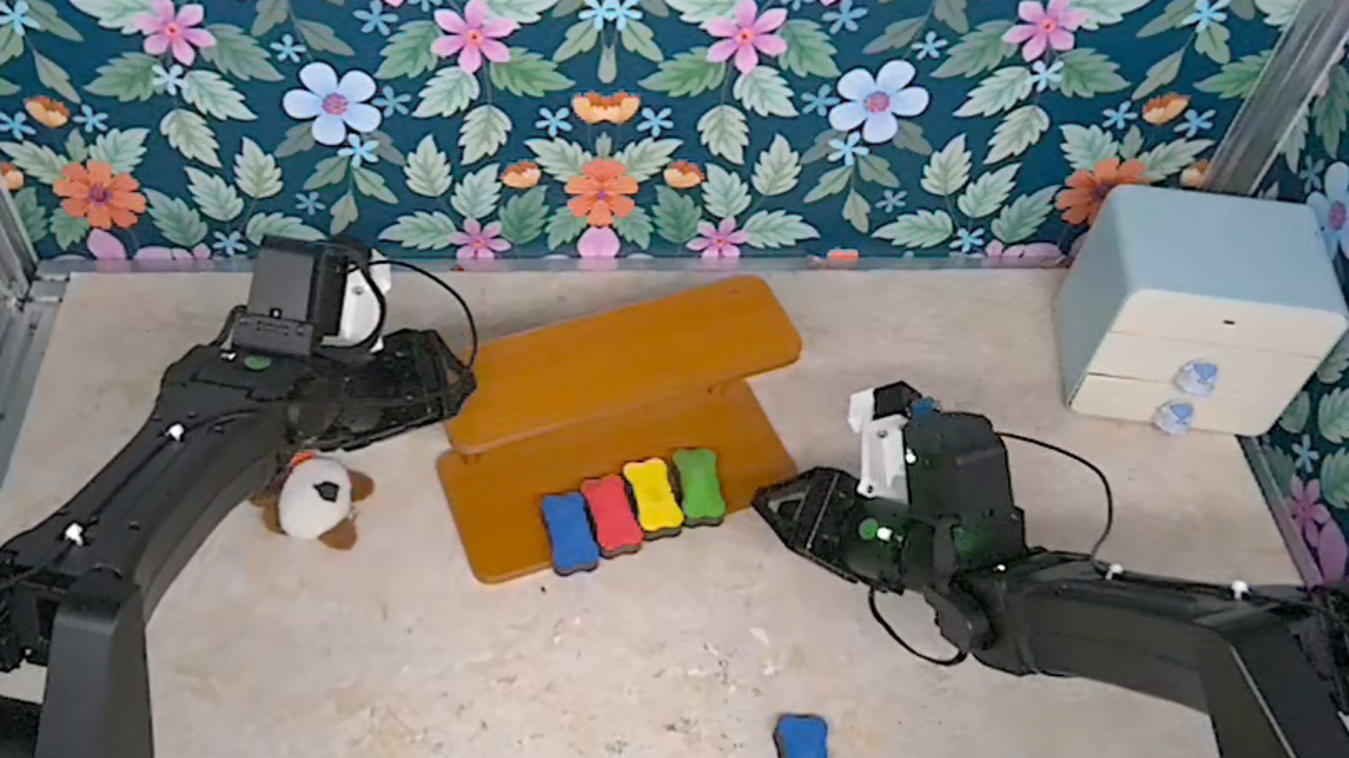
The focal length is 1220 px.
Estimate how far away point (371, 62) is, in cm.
109.8
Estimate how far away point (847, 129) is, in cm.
115.5
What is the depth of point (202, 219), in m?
1.231
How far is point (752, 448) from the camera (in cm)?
107.7
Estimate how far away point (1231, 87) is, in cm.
110.7
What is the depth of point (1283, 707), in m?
0.499
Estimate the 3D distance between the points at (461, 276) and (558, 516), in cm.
33.7
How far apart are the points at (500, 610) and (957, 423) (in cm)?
39.3
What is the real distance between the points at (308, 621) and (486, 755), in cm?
18.4
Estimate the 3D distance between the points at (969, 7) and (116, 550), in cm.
85.4
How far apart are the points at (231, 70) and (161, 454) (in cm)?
58.2
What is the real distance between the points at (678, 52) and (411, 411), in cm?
44.8
